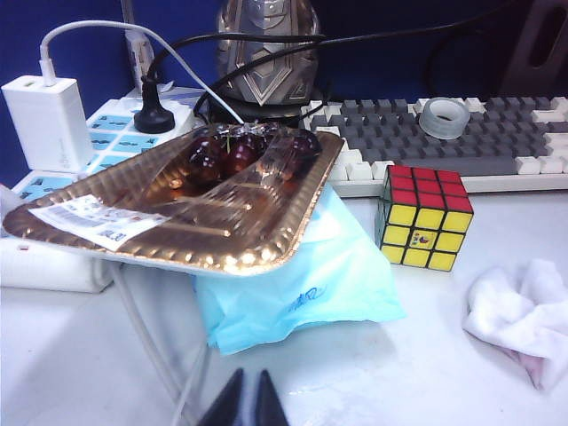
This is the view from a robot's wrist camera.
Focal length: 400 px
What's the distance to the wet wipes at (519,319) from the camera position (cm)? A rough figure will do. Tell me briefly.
Its depth is about 26cm.
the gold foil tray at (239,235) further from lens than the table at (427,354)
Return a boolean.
false
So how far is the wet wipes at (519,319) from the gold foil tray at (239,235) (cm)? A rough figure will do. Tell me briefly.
About 20cm, straight-line.
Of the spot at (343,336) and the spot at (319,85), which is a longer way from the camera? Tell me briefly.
the spot at (319,85)
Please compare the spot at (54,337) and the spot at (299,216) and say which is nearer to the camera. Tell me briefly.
It looks like the spot at (299,216) is nearer.
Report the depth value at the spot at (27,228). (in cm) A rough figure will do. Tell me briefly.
18cm or so.
